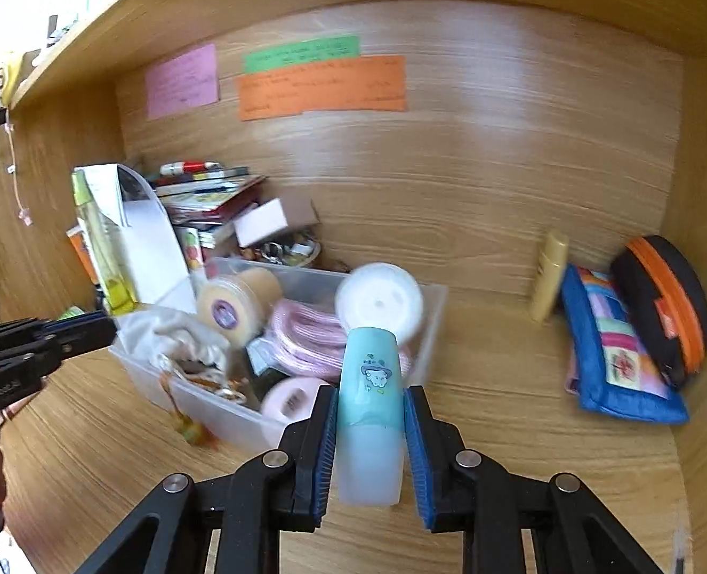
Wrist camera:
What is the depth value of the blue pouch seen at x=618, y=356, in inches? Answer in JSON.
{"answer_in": 7.7}
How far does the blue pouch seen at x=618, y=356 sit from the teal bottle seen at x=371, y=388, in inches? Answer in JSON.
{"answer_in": 8.7}
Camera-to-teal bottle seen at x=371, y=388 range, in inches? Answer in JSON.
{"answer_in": 4.5}
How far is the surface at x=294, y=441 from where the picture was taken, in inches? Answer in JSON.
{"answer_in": 3.3}
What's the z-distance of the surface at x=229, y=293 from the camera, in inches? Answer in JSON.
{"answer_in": 10.4}
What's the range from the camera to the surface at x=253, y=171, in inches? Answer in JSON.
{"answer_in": 15.9}
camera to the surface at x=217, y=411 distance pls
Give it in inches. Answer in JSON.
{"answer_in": 7.2}
